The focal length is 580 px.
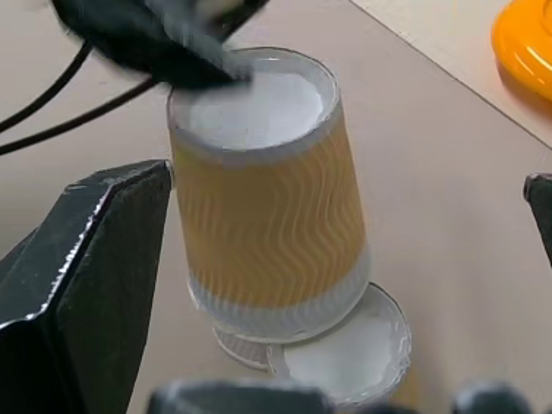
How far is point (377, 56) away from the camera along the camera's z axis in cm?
47.4

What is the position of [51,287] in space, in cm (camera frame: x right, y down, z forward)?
(-2.3, 0.8, 6.3)

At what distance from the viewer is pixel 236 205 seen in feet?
0.580

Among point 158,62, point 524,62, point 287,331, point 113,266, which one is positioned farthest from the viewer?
point 524,62

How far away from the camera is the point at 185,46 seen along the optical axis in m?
0.129

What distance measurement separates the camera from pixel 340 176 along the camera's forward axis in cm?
18.4

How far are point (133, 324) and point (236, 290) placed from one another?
0.391 ft

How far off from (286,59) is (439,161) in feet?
0.737

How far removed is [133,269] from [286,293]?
4.68 inches

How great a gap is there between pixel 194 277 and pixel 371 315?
0.215 ft

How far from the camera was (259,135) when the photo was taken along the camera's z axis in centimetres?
16.7

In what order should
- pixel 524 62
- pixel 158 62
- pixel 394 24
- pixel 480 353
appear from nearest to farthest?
pixel 158 62 → pixel 480 353 → pixel 524 62 → pixel 394 24

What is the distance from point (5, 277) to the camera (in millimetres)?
66

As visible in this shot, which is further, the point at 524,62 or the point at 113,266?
the point at 524,62

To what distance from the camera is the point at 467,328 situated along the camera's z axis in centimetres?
29.5

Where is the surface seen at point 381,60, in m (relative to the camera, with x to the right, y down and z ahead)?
(0.088, -0.122, 0.470)

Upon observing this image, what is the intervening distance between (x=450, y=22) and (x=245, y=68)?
1.386 ft

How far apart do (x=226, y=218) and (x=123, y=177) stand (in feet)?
0.321

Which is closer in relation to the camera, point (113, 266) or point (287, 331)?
point (113, 266)

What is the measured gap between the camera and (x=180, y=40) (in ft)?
0.423

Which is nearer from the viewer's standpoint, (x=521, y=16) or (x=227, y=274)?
(x=227, y=274)

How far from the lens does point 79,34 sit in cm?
14.4

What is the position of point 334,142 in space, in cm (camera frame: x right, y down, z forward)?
(1.8, -2.0, 17.6)
